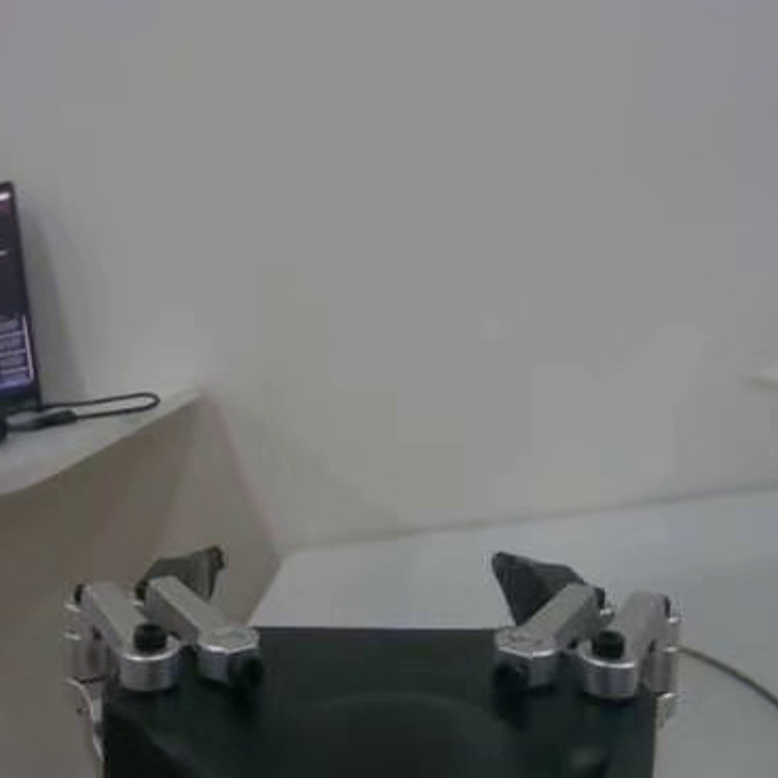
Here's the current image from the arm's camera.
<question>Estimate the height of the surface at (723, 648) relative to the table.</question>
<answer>0 mm</answer>
